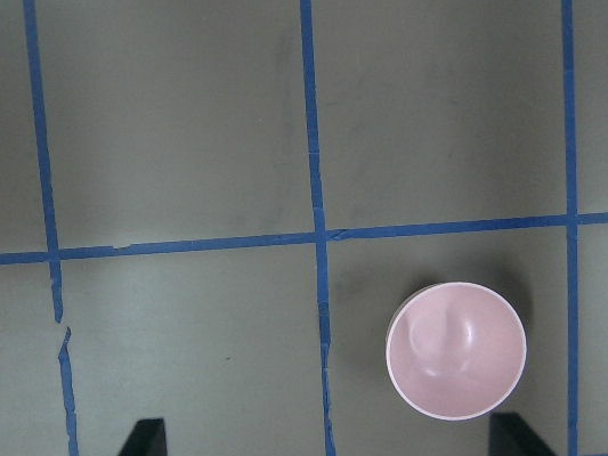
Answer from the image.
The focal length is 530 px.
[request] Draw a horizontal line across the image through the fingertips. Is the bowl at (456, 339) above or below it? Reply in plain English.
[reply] The bowl at (456, 339) appears above the fingertips in the image.
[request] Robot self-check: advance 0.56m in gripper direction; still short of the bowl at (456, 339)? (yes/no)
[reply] no
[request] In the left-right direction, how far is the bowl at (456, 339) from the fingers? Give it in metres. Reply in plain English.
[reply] The lateral offset of the bowl at (456, 339) from the gripper fingertips is 0.146m right.
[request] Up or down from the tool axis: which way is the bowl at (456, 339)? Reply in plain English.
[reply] To aim directly at the bowl at (456, 339), the end effector must shift, in its own frame, down.
